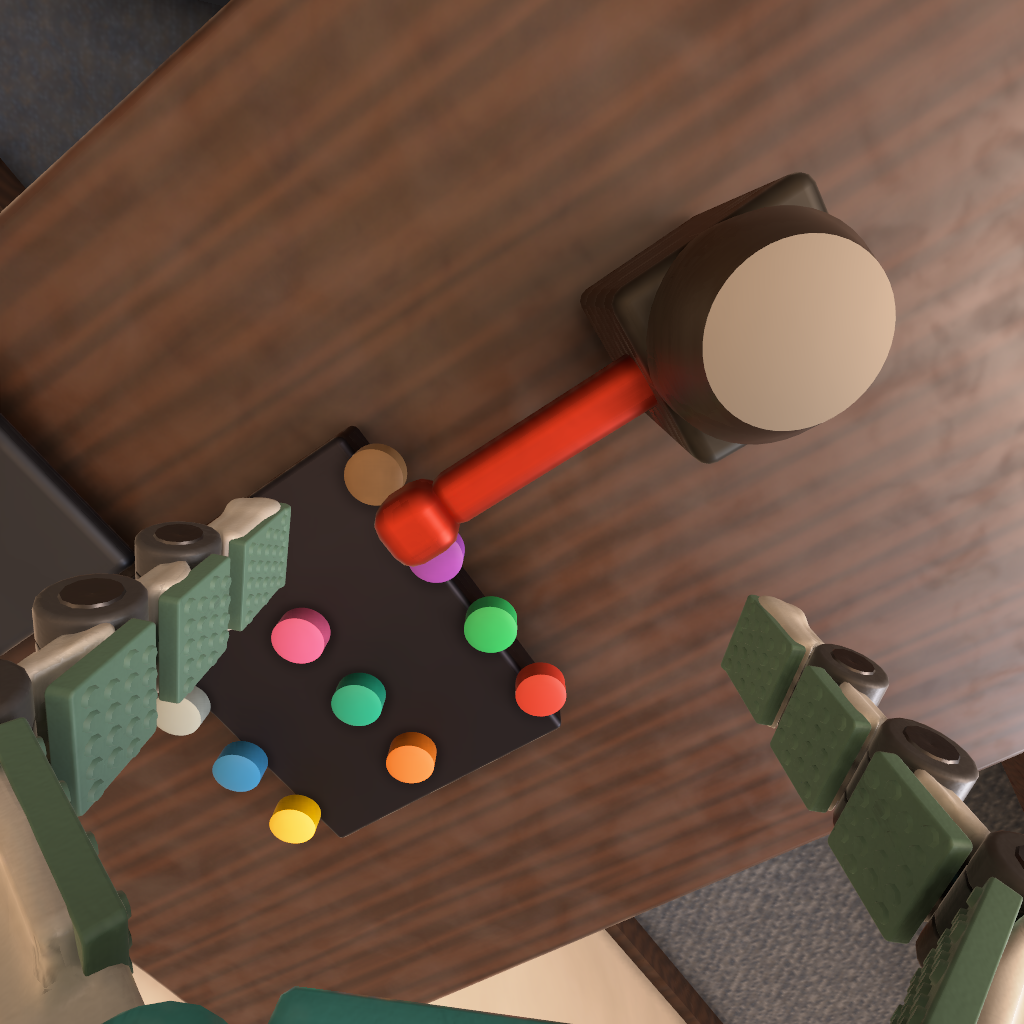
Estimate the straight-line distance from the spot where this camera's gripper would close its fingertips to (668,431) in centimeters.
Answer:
12.0

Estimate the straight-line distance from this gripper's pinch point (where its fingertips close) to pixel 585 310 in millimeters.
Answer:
173

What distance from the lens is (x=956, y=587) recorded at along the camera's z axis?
342 mm

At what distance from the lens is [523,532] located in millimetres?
331

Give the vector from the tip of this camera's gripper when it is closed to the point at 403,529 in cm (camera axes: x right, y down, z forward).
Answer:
(-4.3, -1.3, 7.4)

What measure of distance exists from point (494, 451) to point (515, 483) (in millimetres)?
15

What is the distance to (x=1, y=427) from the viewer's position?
291 millimetres

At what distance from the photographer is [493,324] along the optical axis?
0.954ft

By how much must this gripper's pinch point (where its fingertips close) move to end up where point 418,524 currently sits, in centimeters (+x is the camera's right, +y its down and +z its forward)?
(-3.7, -1.5, 7.3)

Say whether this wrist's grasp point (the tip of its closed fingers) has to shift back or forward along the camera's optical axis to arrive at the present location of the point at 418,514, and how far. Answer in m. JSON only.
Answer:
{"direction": "forward", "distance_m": 0.073}

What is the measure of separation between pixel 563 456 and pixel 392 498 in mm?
69

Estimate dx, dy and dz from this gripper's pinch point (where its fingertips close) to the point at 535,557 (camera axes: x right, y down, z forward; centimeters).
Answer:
(1.2, 0.7, 18.8)

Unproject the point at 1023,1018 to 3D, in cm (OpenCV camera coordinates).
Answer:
(5.8, 5.8, 6.6)

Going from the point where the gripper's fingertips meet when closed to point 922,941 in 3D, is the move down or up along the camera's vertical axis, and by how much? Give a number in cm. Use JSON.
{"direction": "down", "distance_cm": 4.6}

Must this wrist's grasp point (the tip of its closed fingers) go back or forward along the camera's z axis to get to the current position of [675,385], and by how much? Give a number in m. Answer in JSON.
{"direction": "forward", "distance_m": 0.028}

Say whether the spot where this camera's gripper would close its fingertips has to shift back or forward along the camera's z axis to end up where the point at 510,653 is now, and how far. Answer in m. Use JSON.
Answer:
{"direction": "forward", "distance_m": 0.179}

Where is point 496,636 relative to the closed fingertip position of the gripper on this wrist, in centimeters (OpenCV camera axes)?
(-0.9, 4.6, 15.5)

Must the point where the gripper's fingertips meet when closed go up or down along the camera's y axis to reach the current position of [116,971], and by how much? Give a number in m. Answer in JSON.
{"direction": "down", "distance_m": 0.022}

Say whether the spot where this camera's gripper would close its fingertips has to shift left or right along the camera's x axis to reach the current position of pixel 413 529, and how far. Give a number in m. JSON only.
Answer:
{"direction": "left", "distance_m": 0.039}

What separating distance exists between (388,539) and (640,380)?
0.369 ft
